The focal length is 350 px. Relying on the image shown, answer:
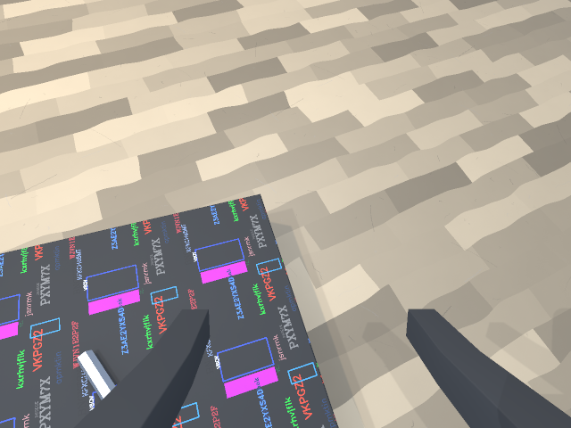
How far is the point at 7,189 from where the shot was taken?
1.007 feet

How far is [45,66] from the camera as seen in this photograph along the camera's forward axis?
0.384m

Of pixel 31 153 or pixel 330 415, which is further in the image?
pixel 31 153

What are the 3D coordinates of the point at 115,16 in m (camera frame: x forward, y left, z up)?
(0.435, 0.210, 0.245)

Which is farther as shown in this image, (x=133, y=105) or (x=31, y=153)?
(x=133, y=105)

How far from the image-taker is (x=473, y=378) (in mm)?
86

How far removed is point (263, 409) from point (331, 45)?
40.6 cm

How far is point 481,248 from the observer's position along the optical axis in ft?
1.020

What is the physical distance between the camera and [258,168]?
1.104 ft

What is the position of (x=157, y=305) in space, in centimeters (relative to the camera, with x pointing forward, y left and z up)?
(22.5, 8.2, -5.9)

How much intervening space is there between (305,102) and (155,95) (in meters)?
0.160

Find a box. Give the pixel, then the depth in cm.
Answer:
(137, 303), 22.5 cm

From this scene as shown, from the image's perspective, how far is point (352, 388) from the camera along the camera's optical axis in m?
0.249

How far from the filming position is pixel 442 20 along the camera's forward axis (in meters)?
0.480

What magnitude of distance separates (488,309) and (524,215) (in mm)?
109

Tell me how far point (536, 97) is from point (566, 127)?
0.049 m

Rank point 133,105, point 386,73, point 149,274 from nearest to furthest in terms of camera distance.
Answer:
point 149,274 < point 133,105 < point 386,73

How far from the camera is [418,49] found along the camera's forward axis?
0.445m
